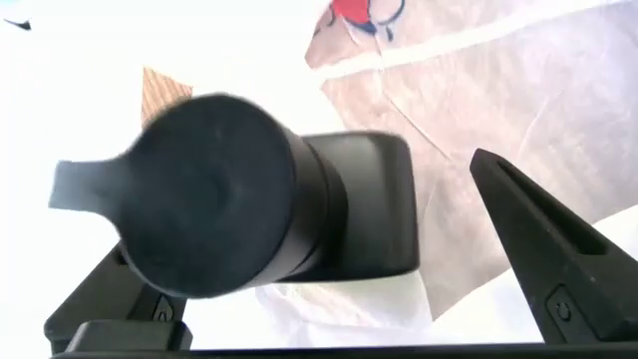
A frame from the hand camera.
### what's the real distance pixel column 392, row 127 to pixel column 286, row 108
Roughly 0.058 metres.

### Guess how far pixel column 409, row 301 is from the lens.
Roughly 0.155 metres.

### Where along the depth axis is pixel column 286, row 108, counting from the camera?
Roughly 0.174 metres.

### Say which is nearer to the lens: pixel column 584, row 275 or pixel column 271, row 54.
Pixel column 584, row 275.

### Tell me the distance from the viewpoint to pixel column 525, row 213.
Roughly 0.086 metres.

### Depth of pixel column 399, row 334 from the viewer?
Roughly 0.154 metres.

